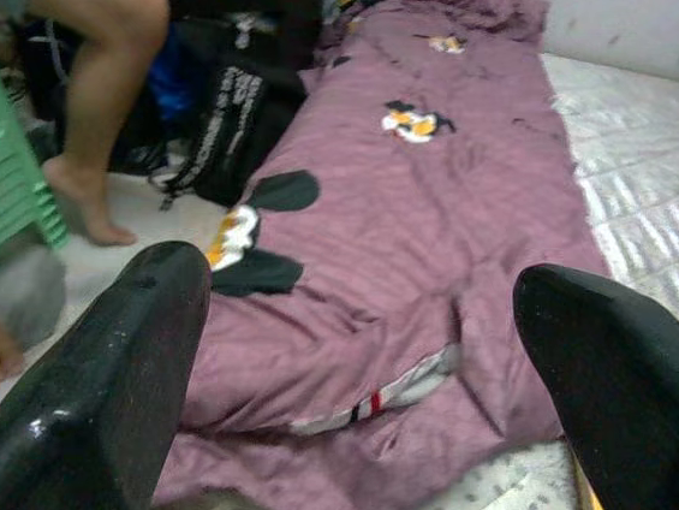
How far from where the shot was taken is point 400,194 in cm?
58.2

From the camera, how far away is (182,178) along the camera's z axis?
1189 millimetres

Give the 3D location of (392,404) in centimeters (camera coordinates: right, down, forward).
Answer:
(3.5, 10.1, 33.2)

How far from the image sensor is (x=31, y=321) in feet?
2.845

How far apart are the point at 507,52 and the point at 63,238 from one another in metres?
1.082

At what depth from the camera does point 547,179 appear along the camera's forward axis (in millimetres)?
672

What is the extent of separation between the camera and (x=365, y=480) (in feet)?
1.016

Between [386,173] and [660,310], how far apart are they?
1.830ft

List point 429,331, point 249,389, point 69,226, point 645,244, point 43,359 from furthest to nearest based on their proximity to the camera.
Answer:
point 69,226
point 645,244
point 429,331
point 249,389
point 43,359

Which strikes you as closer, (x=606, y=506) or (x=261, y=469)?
(x=606, y=506)

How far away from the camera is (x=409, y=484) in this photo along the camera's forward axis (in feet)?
0.995

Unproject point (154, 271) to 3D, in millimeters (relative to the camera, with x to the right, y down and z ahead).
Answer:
(-31, 3, 81)

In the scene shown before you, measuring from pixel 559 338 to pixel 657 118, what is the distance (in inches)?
47.10

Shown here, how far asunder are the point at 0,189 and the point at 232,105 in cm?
48.7

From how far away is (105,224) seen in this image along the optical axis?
1.021m

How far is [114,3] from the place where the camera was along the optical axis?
73.2 cm

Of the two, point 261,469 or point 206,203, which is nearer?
point 261,469

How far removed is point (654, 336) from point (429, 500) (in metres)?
0.307

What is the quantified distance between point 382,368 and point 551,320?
255 mm

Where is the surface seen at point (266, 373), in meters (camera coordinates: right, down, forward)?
(-0.048, 0.077, 0.319)

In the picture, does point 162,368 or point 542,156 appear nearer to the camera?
point 162,368

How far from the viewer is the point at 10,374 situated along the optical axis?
803mm

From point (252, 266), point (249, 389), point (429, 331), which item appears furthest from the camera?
point (252, 266)
